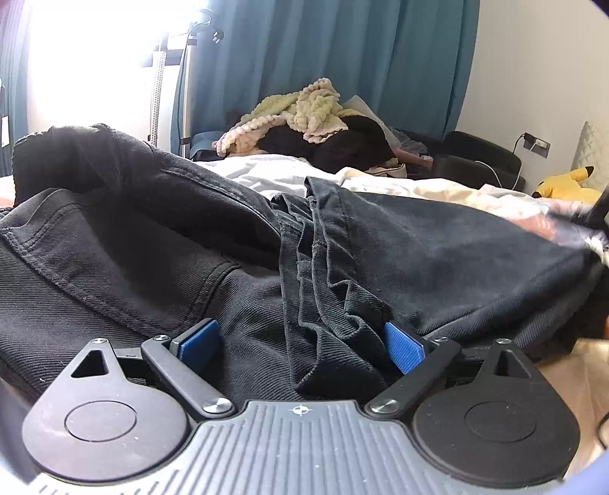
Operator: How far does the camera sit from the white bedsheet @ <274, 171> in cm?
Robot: 38.1 cm
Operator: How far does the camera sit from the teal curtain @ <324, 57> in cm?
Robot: 120.9 cm
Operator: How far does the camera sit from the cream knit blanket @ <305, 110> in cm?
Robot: 106.5 cm
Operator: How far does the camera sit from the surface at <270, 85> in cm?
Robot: 124.7 cm
